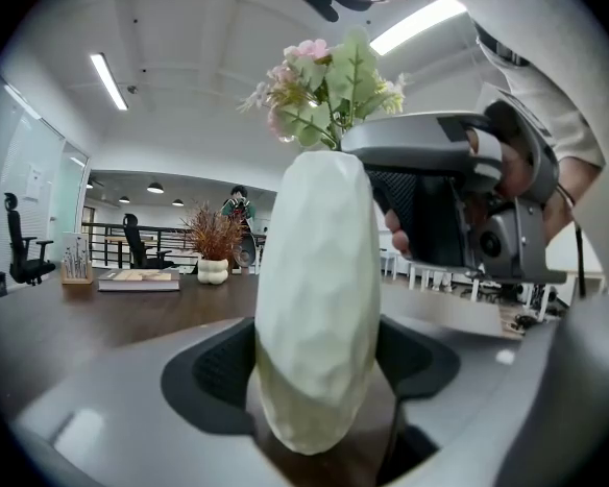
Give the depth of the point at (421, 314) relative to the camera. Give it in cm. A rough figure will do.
29 cm
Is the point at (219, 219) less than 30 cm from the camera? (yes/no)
No
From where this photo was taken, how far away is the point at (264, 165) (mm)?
3674 mm
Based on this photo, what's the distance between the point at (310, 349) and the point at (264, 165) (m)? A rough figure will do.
4.26 m
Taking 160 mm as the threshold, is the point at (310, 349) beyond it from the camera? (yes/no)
No
